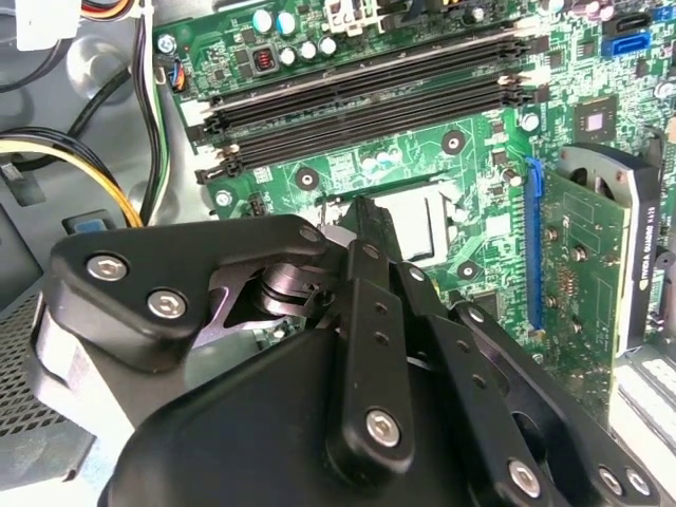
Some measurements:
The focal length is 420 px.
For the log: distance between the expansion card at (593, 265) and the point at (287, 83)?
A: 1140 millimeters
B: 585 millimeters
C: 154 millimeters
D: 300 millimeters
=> C
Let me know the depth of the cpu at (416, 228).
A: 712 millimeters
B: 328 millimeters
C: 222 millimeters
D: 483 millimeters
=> C
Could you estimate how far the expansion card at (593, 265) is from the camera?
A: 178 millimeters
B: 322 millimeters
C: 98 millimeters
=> A
